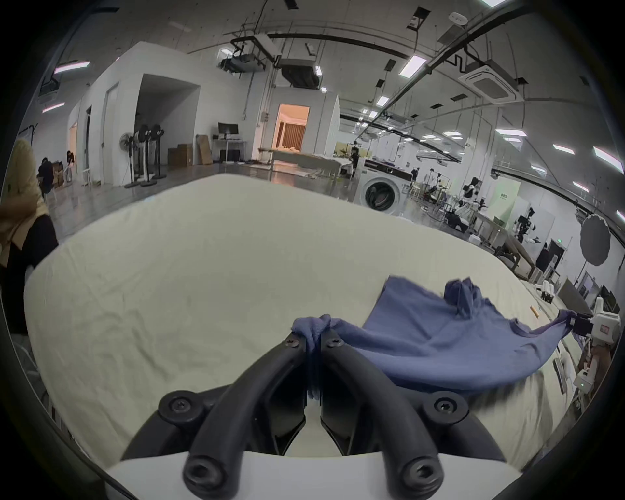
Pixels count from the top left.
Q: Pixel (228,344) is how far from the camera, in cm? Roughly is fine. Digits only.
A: 20
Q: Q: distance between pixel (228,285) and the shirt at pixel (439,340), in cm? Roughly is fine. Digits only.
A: 33
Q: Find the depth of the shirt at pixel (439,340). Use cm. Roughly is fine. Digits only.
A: 19
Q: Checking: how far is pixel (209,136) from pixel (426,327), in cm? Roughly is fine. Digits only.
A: 608
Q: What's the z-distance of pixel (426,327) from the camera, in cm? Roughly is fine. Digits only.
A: 27
